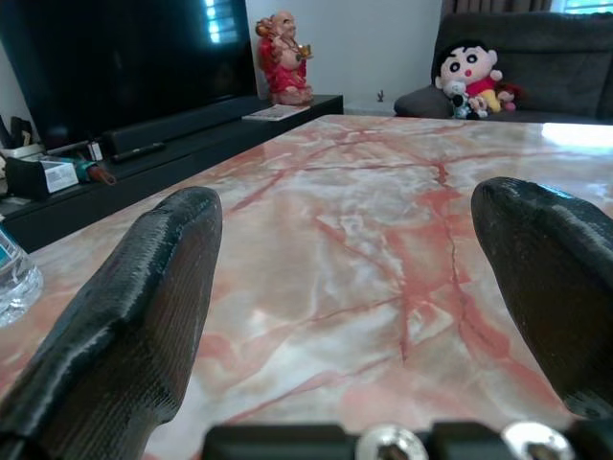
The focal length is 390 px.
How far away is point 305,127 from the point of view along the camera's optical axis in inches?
31.87

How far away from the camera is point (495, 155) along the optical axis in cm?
55.8

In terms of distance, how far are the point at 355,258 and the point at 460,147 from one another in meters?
0.363

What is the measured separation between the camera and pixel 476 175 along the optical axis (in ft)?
1.625

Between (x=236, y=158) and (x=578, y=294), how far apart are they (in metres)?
0.621

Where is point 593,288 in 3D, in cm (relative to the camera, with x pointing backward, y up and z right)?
(-6.1, -1.0, 4.5)

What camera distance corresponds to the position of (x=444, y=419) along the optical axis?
0.203 metres

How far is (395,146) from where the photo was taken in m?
0.634

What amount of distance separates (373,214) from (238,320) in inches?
7.83

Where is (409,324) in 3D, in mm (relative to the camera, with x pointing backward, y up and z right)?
(-267, -67, 72)

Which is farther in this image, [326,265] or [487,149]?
[487,149]

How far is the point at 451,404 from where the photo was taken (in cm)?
21.0

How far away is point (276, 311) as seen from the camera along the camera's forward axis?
29.1 cm

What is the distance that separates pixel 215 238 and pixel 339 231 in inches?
11.83

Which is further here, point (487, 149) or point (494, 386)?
point (487, 149)

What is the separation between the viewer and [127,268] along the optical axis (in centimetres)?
6.1

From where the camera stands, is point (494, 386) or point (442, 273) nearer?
point (494, 386)

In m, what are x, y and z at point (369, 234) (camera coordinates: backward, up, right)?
(-0.382, -0.008, 0.063)

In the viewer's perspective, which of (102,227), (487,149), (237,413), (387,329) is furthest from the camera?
(487,149)

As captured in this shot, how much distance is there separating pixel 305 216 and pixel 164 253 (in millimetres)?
365

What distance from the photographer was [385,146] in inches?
25.15

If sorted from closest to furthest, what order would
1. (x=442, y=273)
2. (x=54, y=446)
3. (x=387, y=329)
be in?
(x=54, y=446) → (x=387, y=329) → (x=442, y=273)

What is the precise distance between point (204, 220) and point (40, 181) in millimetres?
1083
